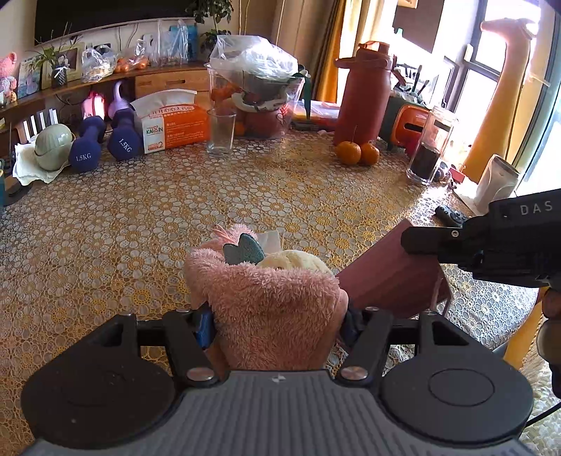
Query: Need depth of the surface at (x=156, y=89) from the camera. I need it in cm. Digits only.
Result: 128.1
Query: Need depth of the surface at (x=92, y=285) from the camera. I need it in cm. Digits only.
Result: 22.4
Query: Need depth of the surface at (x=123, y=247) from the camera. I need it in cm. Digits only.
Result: 26.9
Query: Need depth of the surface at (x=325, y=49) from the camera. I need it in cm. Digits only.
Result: 130.8
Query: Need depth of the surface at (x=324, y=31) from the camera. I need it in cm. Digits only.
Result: 125.3
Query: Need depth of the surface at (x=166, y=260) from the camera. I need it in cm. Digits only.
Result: 26.8
